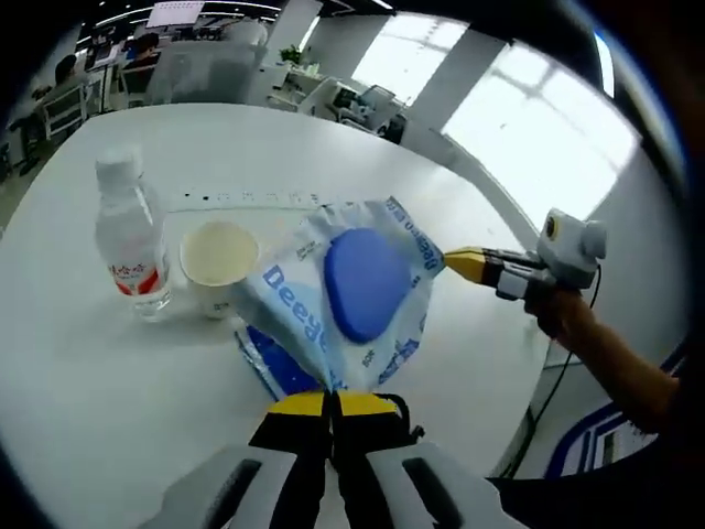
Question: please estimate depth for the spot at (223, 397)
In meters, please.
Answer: Maybe 0.183 meters.

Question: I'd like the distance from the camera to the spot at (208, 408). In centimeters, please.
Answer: Depth: 17.1 centimeters.

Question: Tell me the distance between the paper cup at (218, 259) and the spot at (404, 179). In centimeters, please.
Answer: Roughly 54.6 centimeters.

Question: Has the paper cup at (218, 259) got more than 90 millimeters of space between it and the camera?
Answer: yes

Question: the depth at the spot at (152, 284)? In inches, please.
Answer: I'd say 5.7 inches.

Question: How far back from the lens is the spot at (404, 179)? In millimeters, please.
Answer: 583 millimeters or so.

